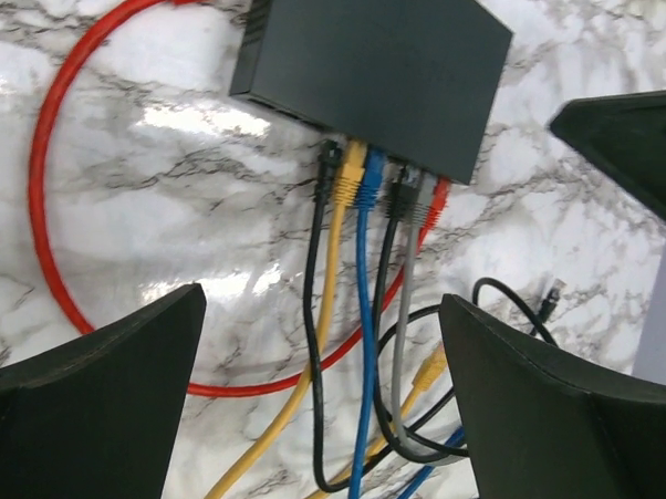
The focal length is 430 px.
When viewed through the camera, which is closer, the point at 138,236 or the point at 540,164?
the point at 138,236

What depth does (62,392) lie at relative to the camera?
0.246 feet

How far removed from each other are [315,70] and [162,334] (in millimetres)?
138

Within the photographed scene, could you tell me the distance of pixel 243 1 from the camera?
19.8 cm

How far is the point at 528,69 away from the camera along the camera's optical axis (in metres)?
0.326

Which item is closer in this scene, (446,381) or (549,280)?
(446,381)

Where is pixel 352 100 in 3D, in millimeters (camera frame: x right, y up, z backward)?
(10, 73, -212)

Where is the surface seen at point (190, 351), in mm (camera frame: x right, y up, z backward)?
(-46, -33, -139)

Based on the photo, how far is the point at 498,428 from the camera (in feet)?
0.309

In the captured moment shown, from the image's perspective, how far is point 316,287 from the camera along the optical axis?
25.8cm

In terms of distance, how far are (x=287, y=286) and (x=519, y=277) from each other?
0.237m

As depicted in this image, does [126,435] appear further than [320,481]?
No

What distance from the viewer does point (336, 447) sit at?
0.299 metres

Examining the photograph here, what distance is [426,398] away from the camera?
34.5 centimetres

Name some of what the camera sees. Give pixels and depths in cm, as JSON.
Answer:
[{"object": "switch", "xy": [367, 58], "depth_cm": 21.2}]

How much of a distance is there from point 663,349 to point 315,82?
2.201ft

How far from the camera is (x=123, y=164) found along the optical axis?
0.184m

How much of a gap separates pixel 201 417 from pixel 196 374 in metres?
0.027
